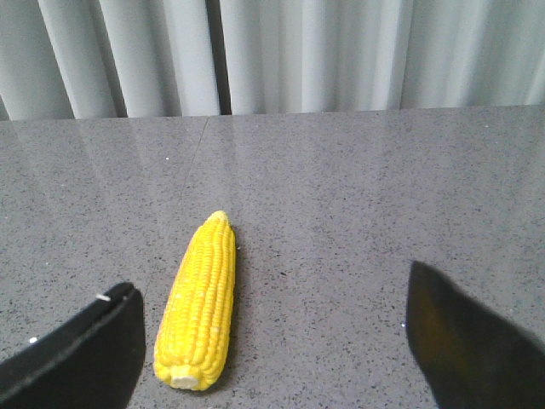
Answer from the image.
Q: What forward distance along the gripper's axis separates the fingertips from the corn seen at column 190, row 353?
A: 12.4 centimetres
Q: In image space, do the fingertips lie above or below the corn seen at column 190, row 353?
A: above
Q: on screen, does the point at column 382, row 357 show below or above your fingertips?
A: below
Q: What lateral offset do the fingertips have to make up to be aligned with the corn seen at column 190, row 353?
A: 5.6 centimetres left
